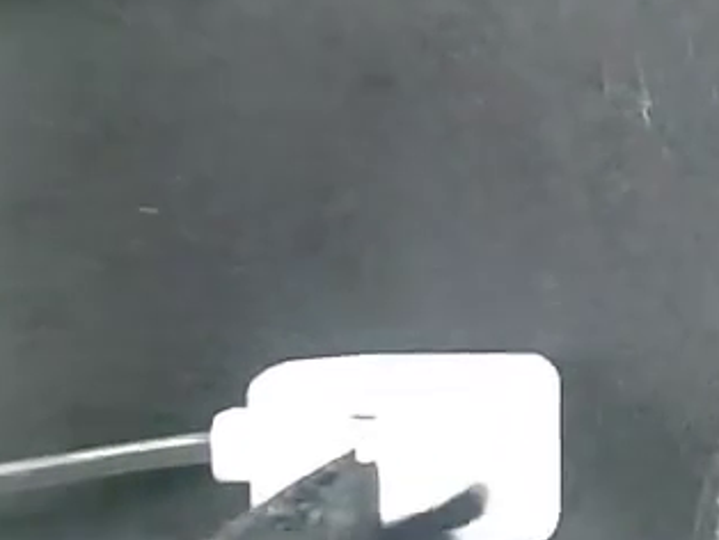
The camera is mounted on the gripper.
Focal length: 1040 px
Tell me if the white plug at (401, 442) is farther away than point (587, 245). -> no
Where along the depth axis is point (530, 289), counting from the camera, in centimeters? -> Around 18.0 centimeters.
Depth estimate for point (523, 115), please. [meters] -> It's roughly 0.177 meters from the lens.
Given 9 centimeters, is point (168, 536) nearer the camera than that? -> no
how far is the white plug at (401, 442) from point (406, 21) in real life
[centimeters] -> Around 7.4 centimeters.
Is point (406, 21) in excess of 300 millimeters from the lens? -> no
